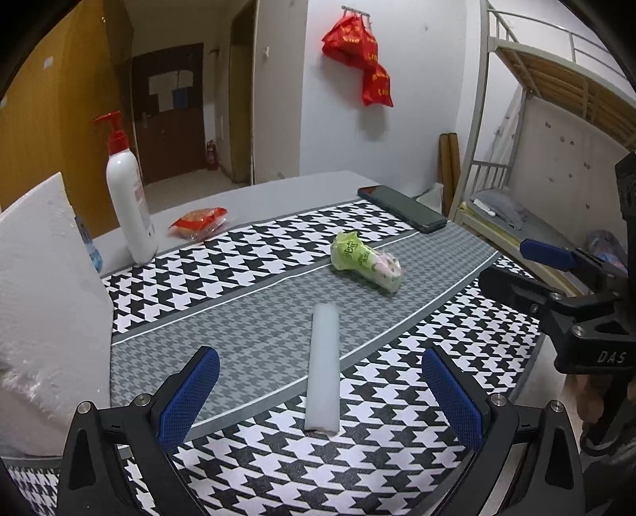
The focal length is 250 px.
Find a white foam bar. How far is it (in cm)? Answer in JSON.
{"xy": [321, 411], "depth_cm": 14.2}
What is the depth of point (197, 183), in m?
2.654
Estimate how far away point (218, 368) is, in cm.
10.5
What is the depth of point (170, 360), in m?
0.169
